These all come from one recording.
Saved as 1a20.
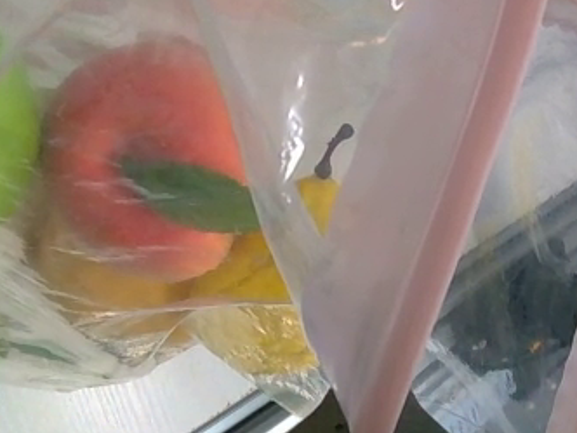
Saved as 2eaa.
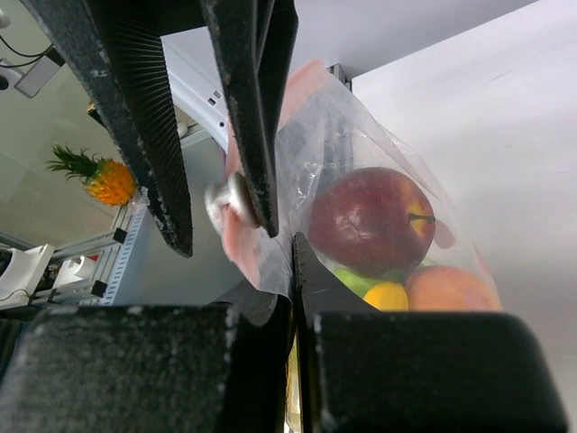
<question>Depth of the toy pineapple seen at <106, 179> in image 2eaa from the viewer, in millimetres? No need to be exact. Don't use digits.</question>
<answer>seven hundred ninety-three millimetres</answer>
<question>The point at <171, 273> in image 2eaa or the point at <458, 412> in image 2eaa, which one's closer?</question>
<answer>the point at <458, 412> in image 2eaa</answer>
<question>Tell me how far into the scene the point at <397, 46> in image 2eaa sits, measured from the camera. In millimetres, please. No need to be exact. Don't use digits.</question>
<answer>six hundred forty millimetres</answer>
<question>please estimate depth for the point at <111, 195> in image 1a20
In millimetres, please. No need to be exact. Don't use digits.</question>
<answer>two hundred twenty-four millimetres</answer>
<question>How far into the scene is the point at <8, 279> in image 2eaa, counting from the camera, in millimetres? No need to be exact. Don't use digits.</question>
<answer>eight hundred eight millimetres</answer>
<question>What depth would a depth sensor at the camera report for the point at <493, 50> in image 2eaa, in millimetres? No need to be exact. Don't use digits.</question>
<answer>five hundred three millimetres</answer>
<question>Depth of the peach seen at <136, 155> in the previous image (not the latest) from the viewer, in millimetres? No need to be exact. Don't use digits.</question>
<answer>two hundred twenty-four millimetres</answer>
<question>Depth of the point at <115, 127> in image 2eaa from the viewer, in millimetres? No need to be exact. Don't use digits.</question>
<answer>one hundred two millimetres</answer>
